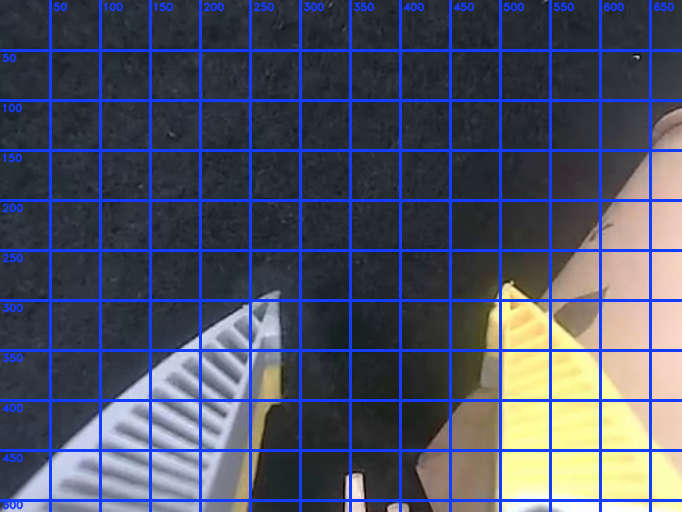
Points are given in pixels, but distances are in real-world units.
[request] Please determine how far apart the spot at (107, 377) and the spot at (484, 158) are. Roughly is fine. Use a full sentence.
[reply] The distance of the spot at (107, 377) from the spot at (484, 158) is about 10 centimeters.
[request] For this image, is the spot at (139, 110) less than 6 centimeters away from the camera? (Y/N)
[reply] N
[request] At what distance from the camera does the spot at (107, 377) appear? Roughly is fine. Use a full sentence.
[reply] The spot at (107, 377) sits 14 centimeters from the camera.
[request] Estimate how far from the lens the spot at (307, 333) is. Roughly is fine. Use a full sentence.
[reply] The camera is separated from the spot at (307, 333) by 15 centimeters.
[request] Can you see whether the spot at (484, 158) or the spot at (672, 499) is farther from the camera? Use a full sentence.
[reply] Of the two, the spot at (484, 158) and the spot at (672, 499), the farther is the spot at (484, 158).
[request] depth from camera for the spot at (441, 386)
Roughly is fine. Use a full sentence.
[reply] In camera coordinates, the spot at (441, 386) has a depth of 16 centimeters.
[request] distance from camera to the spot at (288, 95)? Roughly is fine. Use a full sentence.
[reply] The camera sees the spot at (288, 95) at a depth of 15 centimeters.
